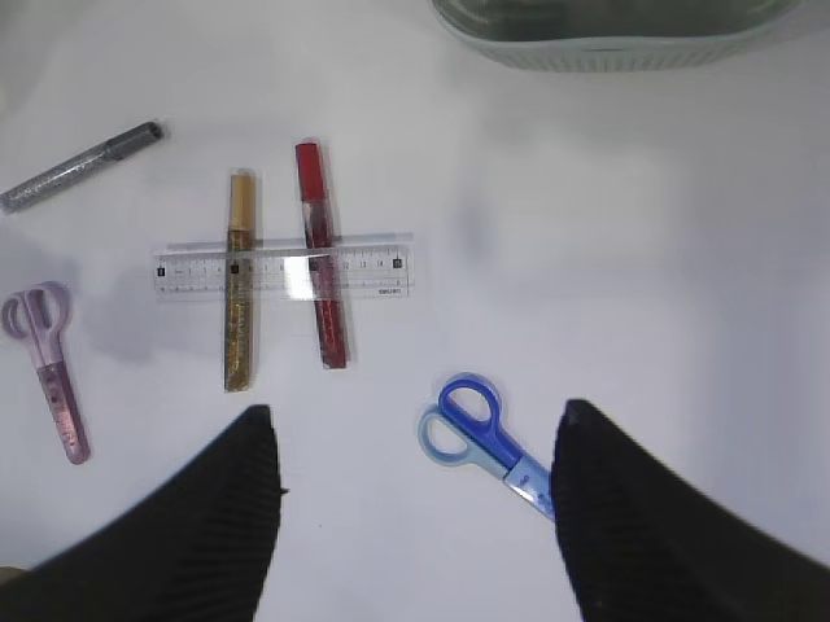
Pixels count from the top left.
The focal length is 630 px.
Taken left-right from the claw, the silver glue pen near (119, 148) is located 17 cm to the left.
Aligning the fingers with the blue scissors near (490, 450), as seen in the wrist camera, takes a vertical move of 15 cm down.
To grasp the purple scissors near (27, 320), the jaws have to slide left.
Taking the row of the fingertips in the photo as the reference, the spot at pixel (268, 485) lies below it.
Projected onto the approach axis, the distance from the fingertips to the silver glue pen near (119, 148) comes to 30 cm.
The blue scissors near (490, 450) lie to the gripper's right.
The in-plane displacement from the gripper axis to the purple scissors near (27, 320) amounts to 25 cm to the left and 13 cm down.
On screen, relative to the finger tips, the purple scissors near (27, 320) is higher.
